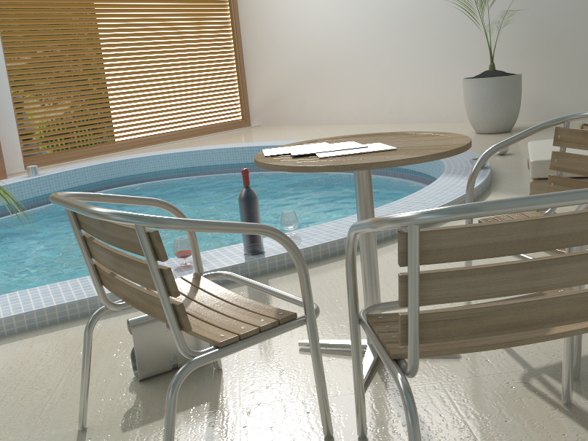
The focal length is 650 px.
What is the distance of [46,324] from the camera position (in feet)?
9.26

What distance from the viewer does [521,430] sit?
1730mm

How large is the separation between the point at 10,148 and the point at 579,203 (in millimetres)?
7867

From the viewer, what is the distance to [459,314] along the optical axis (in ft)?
4.27

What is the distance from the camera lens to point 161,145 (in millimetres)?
9594

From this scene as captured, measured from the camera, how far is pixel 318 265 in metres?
3.27

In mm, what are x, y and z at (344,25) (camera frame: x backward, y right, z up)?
(-9575, 752, 2922)

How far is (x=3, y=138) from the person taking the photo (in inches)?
308

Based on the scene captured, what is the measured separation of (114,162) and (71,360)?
5.55 m

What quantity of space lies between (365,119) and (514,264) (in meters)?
8.65

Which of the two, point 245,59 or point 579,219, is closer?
point 579,219

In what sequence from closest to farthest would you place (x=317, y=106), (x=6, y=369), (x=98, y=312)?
(x=98, y=312) → (x=6, y=369) → (x=317, y=106)

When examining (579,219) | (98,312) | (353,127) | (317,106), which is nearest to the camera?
(579,219)

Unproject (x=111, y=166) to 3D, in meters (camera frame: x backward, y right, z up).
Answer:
(-7.68, -2.18, 0.64)

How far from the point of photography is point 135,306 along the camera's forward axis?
169 centimetres

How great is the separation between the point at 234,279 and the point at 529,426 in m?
0.96

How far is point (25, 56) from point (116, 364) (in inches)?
285

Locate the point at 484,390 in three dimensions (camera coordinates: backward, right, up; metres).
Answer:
(-1.94, 0.57, -0.51)

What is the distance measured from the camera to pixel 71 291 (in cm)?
300

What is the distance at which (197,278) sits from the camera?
6.80 ft

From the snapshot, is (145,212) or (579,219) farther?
(145,212)

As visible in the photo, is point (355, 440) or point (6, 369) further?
point (6, 369)

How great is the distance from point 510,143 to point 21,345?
6.82 ft
